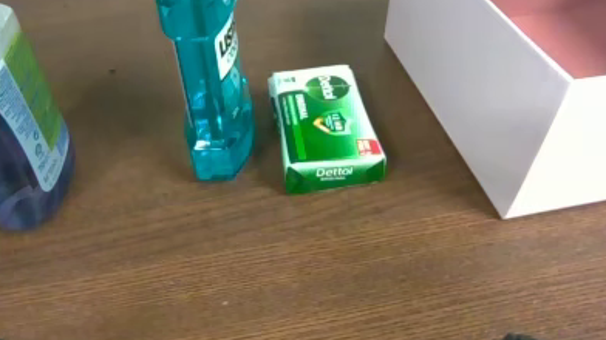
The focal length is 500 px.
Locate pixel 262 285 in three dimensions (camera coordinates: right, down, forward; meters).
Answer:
(-0.021, 0.059, 0.254)

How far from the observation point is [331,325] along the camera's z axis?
0.24 m

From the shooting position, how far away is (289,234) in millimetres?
276

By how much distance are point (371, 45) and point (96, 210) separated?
243 millimetres

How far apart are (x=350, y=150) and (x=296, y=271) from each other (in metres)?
0.07

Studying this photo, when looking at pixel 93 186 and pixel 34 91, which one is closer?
pixel 34 91

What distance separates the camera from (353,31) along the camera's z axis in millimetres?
417

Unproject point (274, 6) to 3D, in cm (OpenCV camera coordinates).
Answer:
(-2.6, -14.3, 44.6)

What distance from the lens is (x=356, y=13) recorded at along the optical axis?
0.44 m

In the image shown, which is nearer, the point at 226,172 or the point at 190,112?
the point at 190,112

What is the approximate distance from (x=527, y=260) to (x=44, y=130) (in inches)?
10.49

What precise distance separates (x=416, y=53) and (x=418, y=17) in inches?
0.95

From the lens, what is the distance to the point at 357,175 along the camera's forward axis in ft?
0.95

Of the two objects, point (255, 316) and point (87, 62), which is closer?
point (255, 316)

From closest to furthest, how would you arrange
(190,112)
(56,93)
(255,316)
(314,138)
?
(255,316)
(190,112)
(314,138)
(56,93)

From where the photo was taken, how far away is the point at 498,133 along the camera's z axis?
0.897 ft

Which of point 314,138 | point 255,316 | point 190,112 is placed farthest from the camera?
point 314,138

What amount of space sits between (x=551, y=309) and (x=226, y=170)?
0.603 ft

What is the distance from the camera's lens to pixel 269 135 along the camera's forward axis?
0.33 meters

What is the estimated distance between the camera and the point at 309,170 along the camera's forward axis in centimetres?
28.3

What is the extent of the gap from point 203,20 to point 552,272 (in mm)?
212

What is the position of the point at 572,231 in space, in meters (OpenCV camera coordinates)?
(0.144, 0.033, 0.279)

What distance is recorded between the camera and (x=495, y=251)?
270 millimetres
